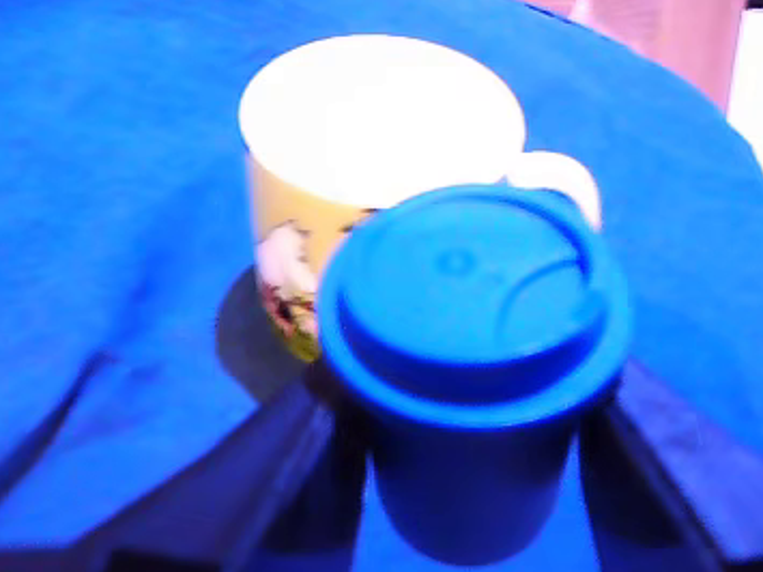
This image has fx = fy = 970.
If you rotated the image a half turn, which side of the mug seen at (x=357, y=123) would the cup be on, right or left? left
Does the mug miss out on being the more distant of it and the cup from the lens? no
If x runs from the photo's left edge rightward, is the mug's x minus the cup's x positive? no
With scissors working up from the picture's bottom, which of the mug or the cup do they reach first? the cup
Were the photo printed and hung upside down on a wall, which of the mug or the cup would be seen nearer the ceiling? the cup
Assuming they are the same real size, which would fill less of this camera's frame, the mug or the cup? the mug
